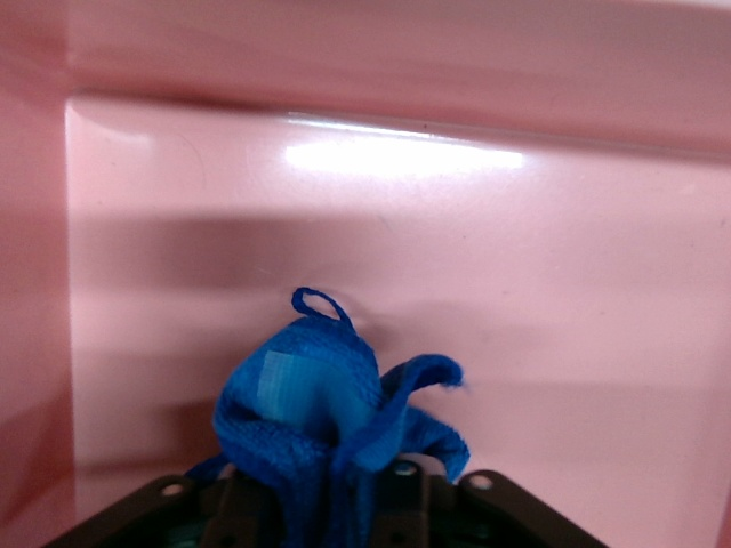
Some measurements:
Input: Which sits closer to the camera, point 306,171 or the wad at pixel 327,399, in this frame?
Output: the wad at pixel 327,399
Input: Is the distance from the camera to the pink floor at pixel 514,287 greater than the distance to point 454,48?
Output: yes
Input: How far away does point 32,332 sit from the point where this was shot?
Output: approx. 16.0 centimetres
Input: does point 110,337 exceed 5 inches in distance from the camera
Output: yes
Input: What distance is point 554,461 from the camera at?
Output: approx. 19.4 centimetres
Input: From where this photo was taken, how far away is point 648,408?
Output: approx. 19.2 centimetres
